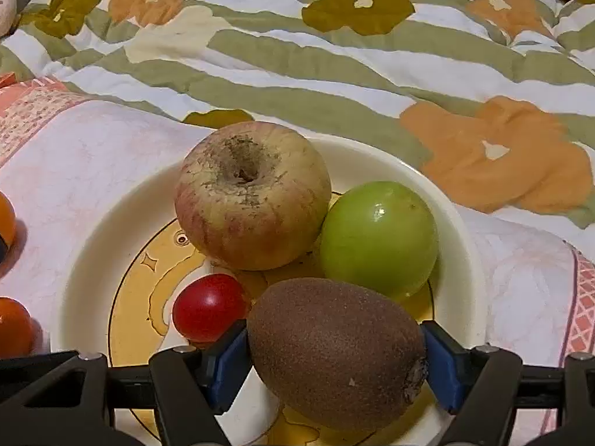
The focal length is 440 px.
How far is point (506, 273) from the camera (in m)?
0.214
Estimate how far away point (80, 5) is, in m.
0.918
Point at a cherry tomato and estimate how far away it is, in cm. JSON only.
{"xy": [208, 308], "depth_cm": 18.0}
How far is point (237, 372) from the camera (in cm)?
11.2
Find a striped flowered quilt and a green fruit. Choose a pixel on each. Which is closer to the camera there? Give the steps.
Striped flowered quilt: at (384, 61), depth ≈ 69.1 cm
Green fruit: at (379, 238), depth ≈ 17.5 cm
Compare the depths: 17.5 < 69.1
Closer to the camera: green fruit
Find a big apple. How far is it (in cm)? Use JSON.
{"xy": [252, 194], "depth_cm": 17.7}
